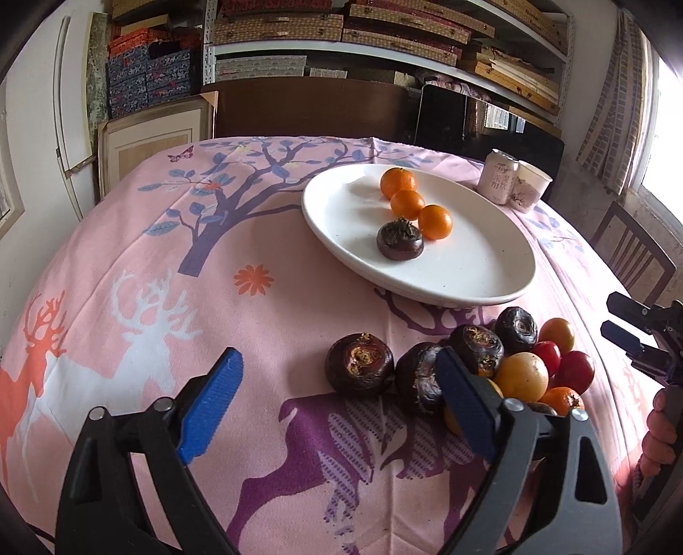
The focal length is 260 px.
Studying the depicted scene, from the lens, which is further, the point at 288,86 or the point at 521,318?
the point at 288,86

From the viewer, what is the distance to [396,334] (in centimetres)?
18.1

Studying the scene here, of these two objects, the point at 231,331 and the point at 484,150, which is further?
the point at 484,150

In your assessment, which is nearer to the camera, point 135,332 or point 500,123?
point 135,332

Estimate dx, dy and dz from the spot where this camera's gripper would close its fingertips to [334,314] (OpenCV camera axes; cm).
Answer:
(-0.2, -1.1, 5.8)

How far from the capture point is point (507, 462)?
4.3 cm

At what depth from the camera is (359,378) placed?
13.6cm

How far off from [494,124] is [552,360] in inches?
48.71

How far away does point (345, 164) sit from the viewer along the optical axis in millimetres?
409

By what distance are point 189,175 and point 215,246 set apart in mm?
218

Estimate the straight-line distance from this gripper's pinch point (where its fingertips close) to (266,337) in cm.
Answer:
6.1

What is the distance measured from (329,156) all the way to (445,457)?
0.451 meters

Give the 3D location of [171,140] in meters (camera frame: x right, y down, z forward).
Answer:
(-0.708, -0.597, 0.835)

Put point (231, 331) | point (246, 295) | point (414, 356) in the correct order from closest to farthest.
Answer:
point (414, 356), point (231, 331), point (246, 295)

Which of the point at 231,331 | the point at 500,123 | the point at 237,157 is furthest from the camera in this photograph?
the point at 500,123

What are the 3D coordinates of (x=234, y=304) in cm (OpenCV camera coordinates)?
(-7.7, 1.7, 18.5)

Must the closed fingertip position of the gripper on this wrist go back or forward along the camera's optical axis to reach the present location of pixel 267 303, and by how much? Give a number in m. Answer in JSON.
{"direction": "forward", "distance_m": 0.058}

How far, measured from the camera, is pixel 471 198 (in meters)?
0.318

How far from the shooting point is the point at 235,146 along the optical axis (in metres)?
0.430

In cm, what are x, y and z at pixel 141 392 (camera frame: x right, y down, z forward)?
(-12.5, 7.1, 12.2)

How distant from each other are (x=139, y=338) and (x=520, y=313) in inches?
11.72

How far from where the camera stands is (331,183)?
29.2 centimetres

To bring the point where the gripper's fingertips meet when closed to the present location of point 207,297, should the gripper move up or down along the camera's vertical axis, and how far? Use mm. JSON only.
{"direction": "up", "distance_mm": 22}

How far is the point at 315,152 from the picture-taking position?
432 mm

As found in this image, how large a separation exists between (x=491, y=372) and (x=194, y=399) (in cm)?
16.5

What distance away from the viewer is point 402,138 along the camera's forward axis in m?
1.038

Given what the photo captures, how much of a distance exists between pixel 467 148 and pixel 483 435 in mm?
1266
